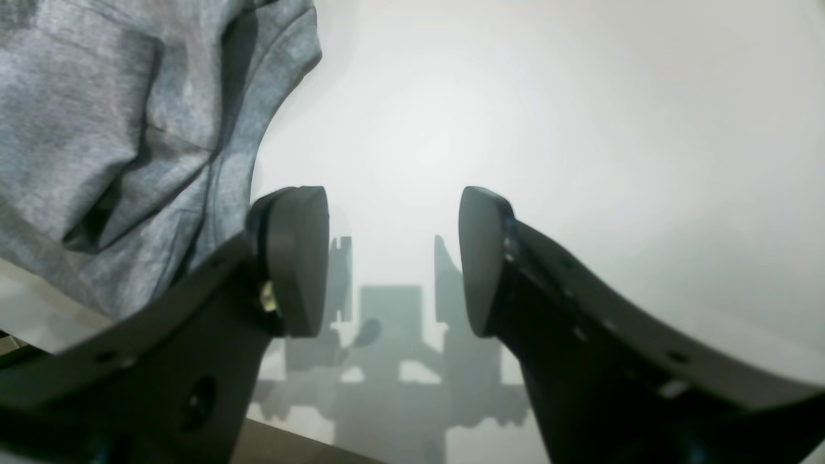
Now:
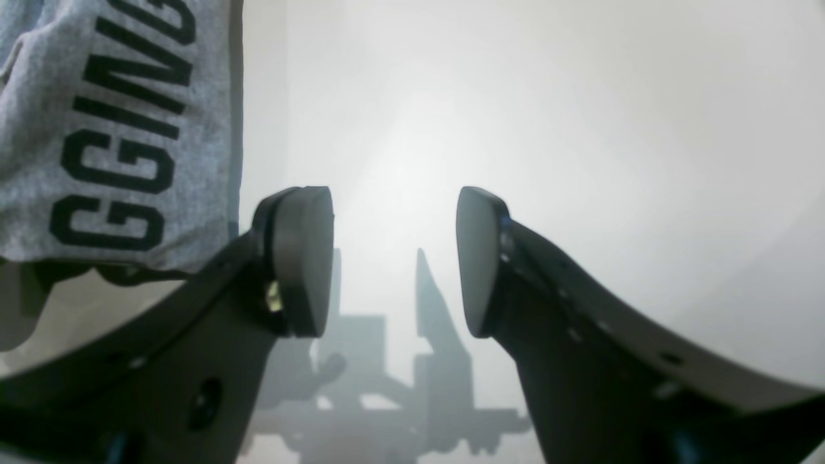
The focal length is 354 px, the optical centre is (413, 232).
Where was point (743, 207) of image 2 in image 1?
[764, 114]
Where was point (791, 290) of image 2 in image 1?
[807, 210]
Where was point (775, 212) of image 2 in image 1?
[801, 122]
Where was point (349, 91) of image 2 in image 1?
out of view
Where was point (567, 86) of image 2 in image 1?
out of view
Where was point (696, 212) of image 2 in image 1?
[707, 116]
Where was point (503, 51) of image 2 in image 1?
out of view
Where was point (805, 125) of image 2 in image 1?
out of view
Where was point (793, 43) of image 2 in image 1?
out of view
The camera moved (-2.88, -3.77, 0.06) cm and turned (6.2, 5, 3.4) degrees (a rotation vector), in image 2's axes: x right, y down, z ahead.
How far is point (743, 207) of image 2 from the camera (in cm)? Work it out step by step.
Same point in image 1: (764, 114)
Lens distortion: small
With the camera's turn undone = (764, 114) rotated by (-6.2, -5, -3.4) degrees = (693, 145)
Disparity in y = 145 - 207 = -62 px
Pixels from centre = 145 - 232 = -87 px
Depth = (focal length × move down - pixels from centre × move ahead) / disparity = (354 × (-3.77) - (-87) × 0.06) / (-62) = (-1334.58 - (-5.22)) / (-62) = -1329.36 / (-62) = 21.4 cm
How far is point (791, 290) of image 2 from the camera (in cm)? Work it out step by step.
Same point in image 1: (807, 210)
Lens distortion: too large to triangulate
Depth by eye ≈ 20.7 cm
